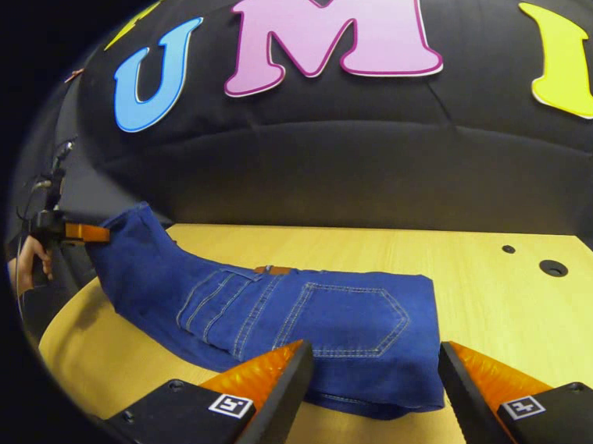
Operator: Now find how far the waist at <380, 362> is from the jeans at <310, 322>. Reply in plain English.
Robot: They're about 9 cm apart.
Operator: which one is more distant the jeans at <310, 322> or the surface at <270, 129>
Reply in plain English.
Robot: The surface at <270, 129> lies farther out.
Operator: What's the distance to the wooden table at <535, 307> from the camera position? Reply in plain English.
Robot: 19 cm, roughly.
